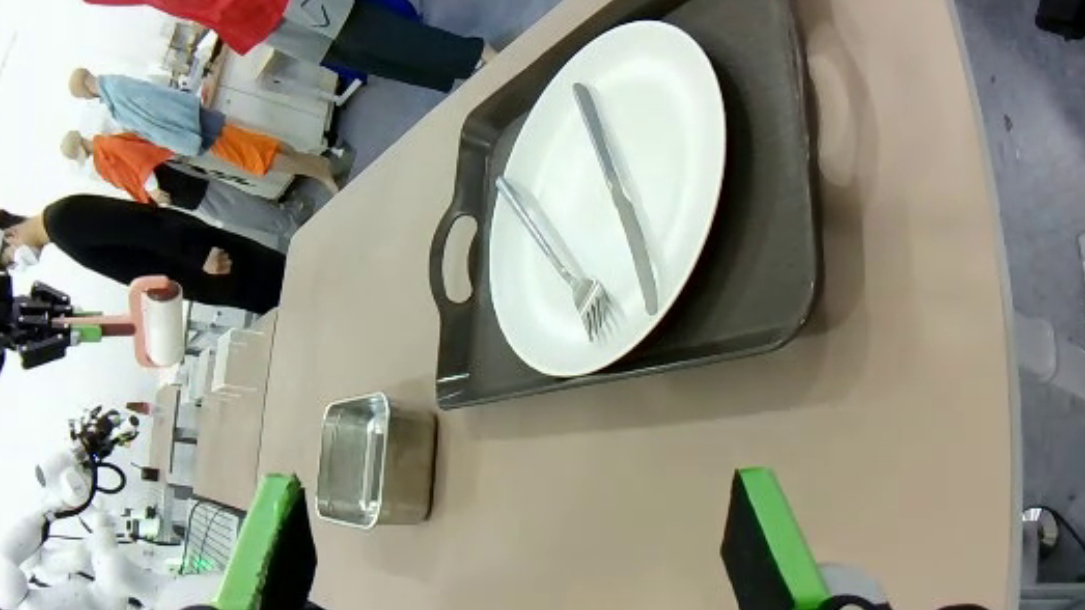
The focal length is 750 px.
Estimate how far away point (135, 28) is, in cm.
468.9
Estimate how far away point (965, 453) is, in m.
0.285
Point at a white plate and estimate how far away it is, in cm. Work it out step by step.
Position in the image: (650, 79)
Opposite edges: (549, 372), (665, 25)
Span in pixels = sqrt((665 - 549)^2 + (372 - 25)^2) = 366 px
Actual span ≈ 25.2 cm
Distance from the camera = focal length * actual span / span in pixels = 750 * 25.2 / 366 = 51.6 cm
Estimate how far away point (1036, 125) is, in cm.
108.7
